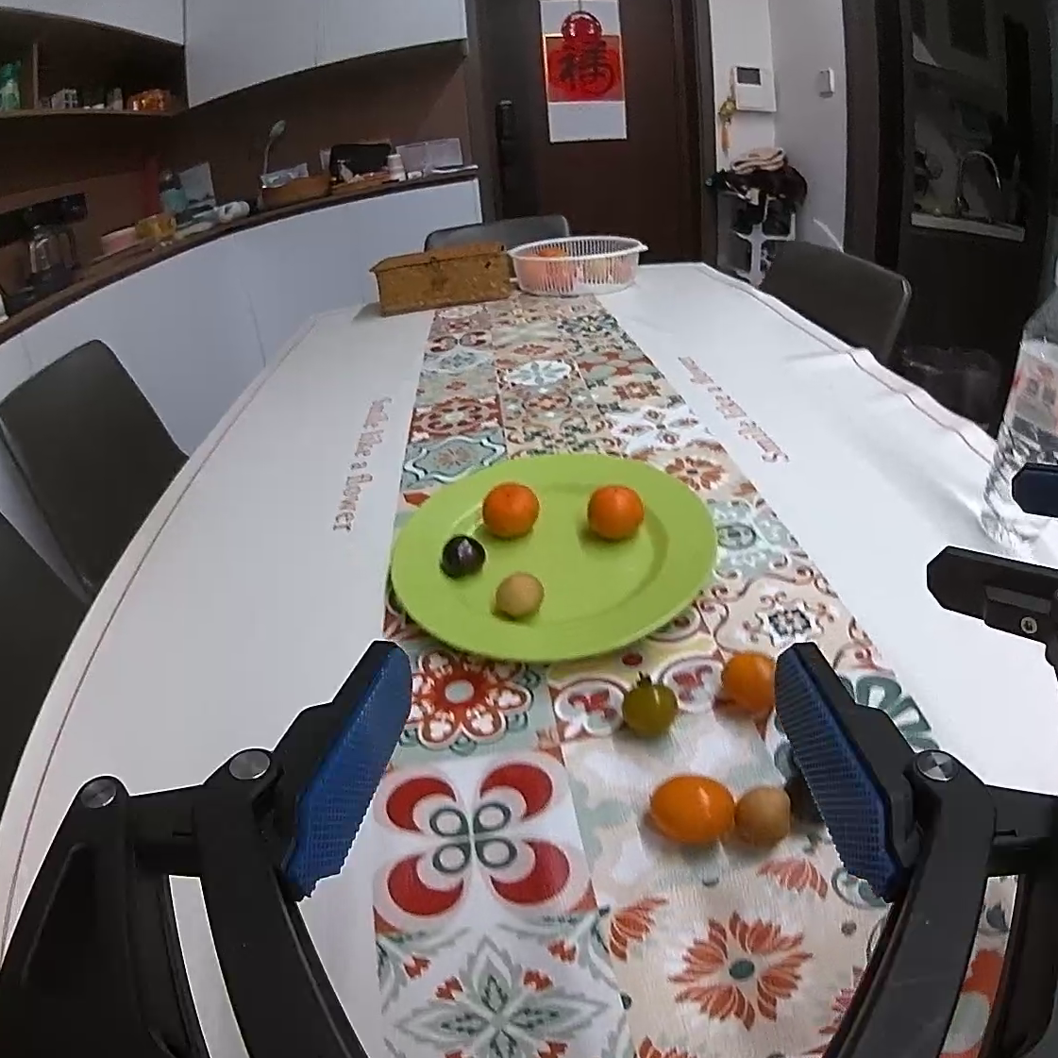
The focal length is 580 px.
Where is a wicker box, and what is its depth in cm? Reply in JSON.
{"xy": [445, 275], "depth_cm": 100.4}
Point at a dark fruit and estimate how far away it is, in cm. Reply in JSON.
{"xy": [460, 556], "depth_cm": 37.2}
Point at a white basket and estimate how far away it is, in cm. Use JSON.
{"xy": [596, 262], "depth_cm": 98.9}
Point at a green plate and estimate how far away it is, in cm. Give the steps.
Location: (612, 595)
Endpoints: (391, 572), (716, 545)
Size in pixels = sqrt((716 - 391)**2 + (572 - 545)**2) = 326 px
Actual size ~ 21.4 cm
Distance from the camera = focal length * actual size / size in pixels = 580 * 21.4 / 326 = 38.1 cm
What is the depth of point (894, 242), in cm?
172.4
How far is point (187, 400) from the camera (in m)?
1.270
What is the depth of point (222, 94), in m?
1.316
